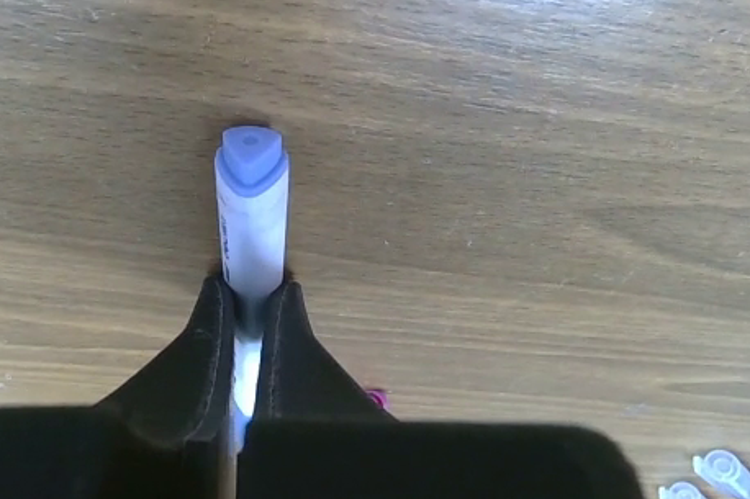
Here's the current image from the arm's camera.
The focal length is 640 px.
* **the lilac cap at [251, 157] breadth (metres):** 0.013
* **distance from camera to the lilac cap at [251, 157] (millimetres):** 111
